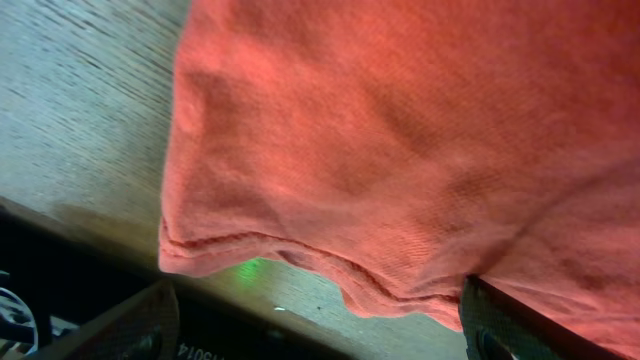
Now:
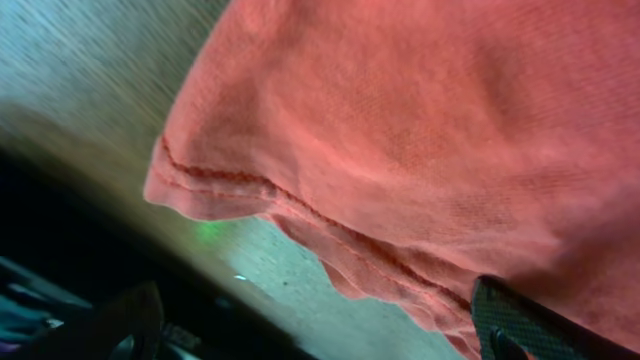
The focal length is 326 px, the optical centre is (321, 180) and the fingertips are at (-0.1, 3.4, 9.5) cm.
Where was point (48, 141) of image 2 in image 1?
[93, 226]
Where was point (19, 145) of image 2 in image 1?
[76, 233]
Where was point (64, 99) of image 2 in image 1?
[94, 193]
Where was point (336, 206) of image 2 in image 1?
[323, 237]
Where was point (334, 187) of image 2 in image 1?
[314, 221]
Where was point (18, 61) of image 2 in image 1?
[55, 174]
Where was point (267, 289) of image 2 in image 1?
[306, 315]
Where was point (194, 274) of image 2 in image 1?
[240, 312]
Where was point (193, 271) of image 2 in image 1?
[239, 309]
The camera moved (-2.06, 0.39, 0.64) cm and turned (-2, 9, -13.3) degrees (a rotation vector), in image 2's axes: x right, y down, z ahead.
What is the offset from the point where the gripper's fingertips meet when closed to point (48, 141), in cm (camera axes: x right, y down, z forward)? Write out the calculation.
Same point in image 1: (93, 226)
Lens distortion: small
Corrected for the turn = (93, 226) rotated by (2, -9, 13.3) degrees = (3, 153)
Parallax in x = 3 - 48 = -45 px
Pixels from centre = 3 - 321 = -318 px
Depth = (focal length * move right - pixels from centre * move ahead) / parallax = (326 * (-2.06) - (-318) * 0.64) / (-45) = (-671.56 - (-203.52)) / (-45) = -468.04 / (-45) = 10.4 cm
Right of the camera = (x - centre x) * depth / focal length = (48 - 321) * 10.4 / 326 = -8.7 cm
Down from the camera = (y - centre y) * depth / focal length = (141 - 180) * 10.4 / 326 = -1.2 cm
Offset = (right, down, depth) - fingertips = (-8.7, -1.2, 10.4) - (-0.1, 3.4, 9.5) = (-8.6, -4.6, 0.9) cm
Would the fingertips close on that exact spot? no
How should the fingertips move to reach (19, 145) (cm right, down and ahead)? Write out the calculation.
Same point in image 1: (76, 233)
Lens distortion: small
Corrected for the turn = (76, 233) rotated by (2, -9, 13.3) degrees = (-20, 156)
Parallax in x = -20 - 19 = -39 px
Pixels from centre = -20 - 321 = -341 px
Depth = (focal length * move right - pixels from centre * move ahead) / parallax = (326 * (-2.06) - (-341) * 0.64) / (-39) = (-671.56 - (-218.24)) / (-39) = -453.32 / (-39) = 11.6 cm
Right of the camera ≈ -10.9 cm
Down from the camera ≈ -1.3 cm
Offset = (right, down, depth) - fingertips = (-10.9, -1.3, 11.6) - (-0.1, 3.4, 9.5) = (-10.8, -4.7, 2.1) cm
Would the fingertips close on that exact spot? no
